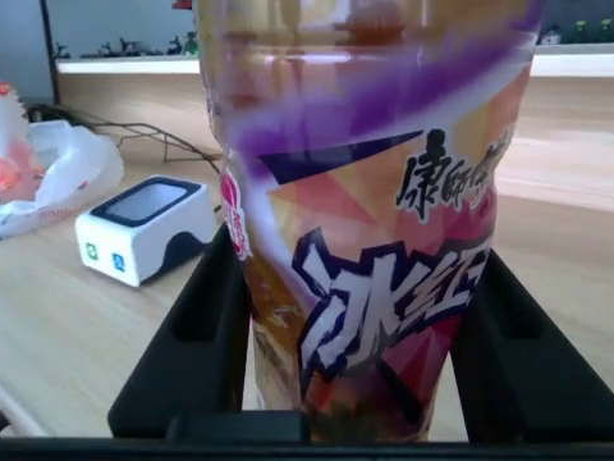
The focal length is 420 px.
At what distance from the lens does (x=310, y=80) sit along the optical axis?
0.062 m

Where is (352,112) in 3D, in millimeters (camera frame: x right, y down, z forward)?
(7, -18, 63)

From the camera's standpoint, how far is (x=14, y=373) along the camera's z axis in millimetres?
295

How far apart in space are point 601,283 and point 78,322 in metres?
0.416

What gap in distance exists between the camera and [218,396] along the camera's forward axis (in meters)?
0.071

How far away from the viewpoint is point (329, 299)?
7.9 centimetres

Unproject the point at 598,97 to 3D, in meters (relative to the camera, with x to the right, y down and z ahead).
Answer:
(0.270, -0.123, 0.386)

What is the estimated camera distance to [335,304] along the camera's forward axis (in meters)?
0.079

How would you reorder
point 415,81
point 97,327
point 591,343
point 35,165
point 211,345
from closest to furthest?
point 415,81
point 211,345
point 591,343
point 97,327
point 35,165

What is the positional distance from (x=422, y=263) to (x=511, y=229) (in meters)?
0.385

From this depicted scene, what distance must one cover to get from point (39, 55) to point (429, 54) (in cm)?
94.2

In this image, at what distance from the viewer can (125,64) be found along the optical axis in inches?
28.73

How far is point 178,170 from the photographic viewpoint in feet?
2.367

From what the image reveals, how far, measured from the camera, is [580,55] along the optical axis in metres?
0.326

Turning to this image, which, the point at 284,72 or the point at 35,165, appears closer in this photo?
the point at 284,72

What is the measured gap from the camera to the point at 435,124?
0.211 feet

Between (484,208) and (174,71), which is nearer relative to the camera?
(484,208)

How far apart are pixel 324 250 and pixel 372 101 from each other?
0.027 meters

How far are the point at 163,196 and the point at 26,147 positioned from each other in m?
0.276

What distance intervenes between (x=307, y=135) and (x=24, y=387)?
1.011 feet

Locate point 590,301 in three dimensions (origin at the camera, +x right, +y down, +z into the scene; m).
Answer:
(0.211, 0.053, 0.310)

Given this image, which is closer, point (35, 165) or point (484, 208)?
point (484, 208)

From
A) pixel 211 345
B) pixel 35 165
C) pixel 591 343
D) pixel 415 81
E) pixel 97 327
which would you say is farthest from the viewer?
pixel 35 165
